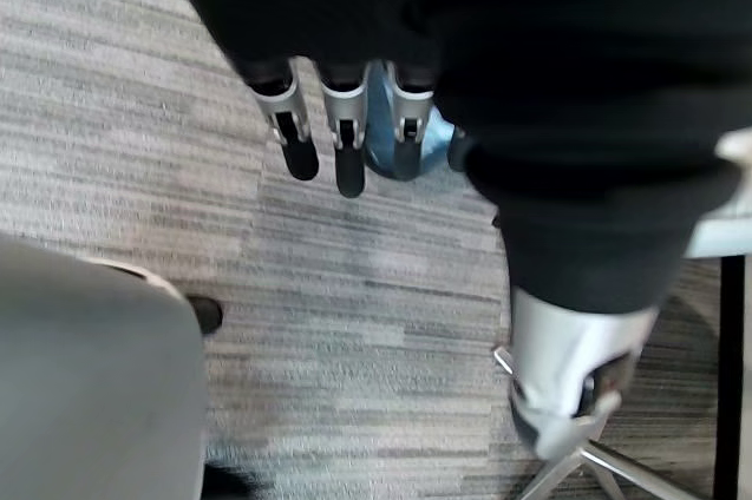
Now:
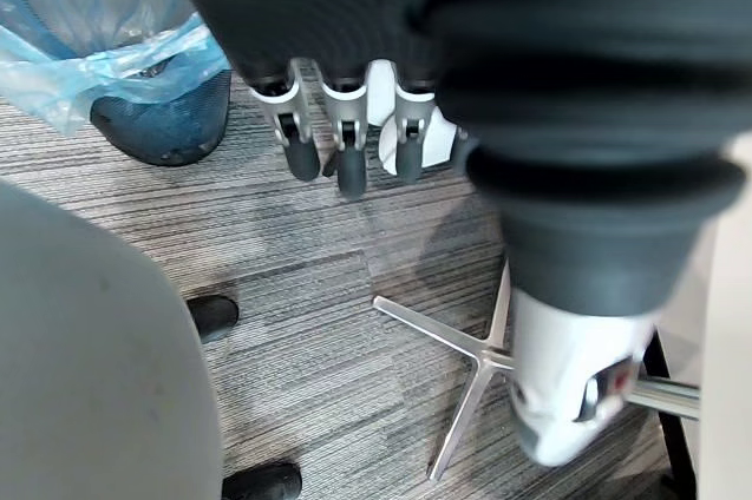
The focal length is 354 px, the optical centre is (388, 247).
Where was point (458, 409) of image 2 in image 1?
[537, 482]
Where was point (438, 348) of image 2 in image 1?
hidden
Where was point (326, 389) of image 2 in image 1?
[430, 410]
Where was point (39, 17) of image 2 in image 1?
hidden
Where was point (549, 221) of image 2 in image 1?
on the gripper
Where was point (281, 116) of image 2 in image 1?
on the gripper
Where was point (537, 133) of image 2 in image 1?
on the gripper
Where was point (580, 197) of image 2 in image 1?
on the gripper
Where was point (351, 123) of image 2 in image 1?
on the gripper
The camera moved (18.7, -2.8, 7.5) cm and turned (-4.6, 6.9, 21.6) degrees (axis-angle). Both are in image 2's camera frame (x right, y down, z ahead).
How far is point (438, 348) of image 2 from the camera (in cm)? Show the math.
Match in image 1: hidden, so can't triangulate
Depth ~ 65.7 cm
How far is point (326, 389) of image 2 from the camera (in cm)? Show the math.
Match in image 1: (430, 410)
Lens distortion: small
Without the rotation = (430, 410) rotated by (4.6, -6.9, -21.6) degrees = (437, 357)
Shift in x = 437 - 326 = 111 px
Pixels from centre = 437 - 388 = 49 px
Depth = (focal length * move right - pixels from centre * move ahead) / shift = (354 * 18.7 - 49 * 7.5) / 111 = (6619.8 - 367.5) / 111 = 6252.3 / 111 = 56.3 cm
